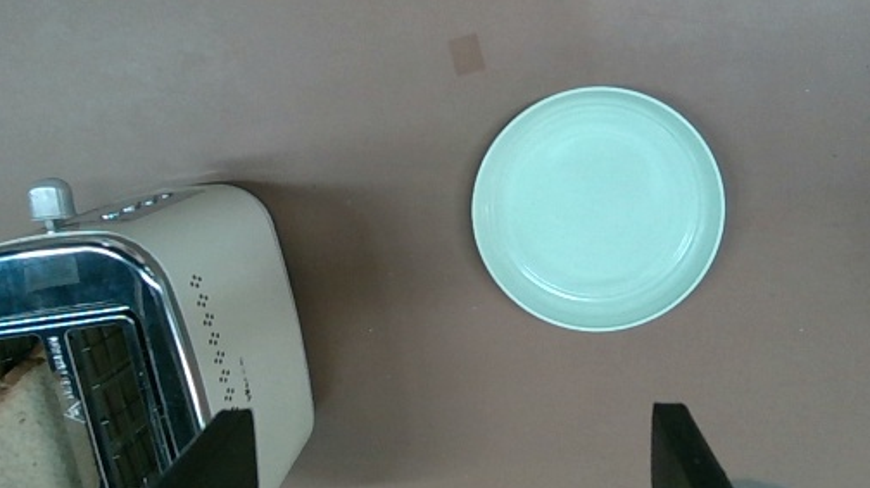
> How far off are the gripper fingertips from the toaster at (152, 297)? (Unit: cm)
Around 29.9 centimeters
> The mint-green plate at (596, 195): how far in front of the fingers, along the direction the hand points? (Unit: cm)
Around 38.2 centimeters
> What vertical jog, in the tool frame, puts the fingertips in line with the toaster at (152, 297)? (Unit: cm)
Down 3.4 centimeters
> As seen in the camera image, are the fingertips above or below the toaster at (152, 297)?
Below
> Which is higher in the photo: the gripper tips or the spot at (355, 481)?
The gripper tips
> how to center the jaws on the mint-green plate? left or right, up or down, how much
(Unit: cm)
Right 8.7 centimeters and up 0.6 centimeters
